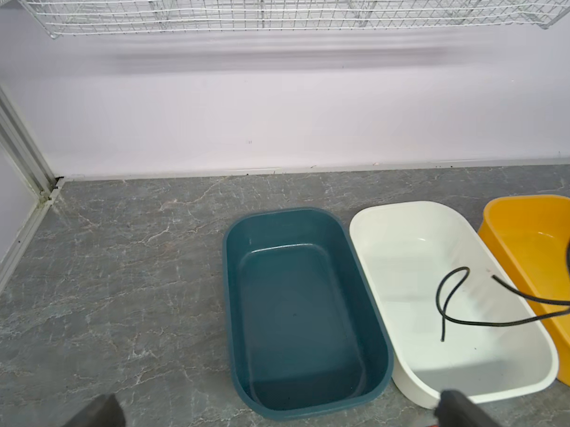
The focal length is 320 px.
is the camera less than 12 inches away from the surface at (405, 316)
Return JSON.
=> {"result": false}
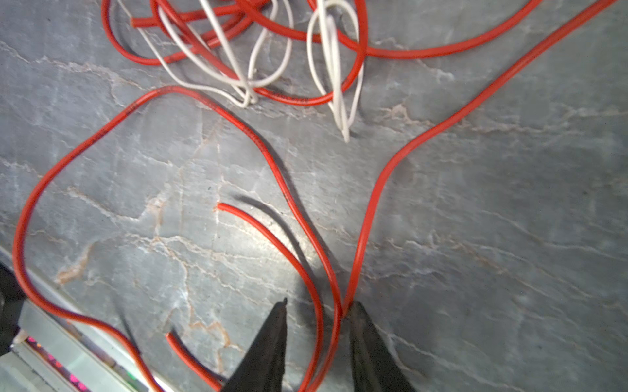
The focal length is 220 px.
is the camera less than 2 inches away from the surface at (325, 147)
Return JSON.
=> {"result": false}
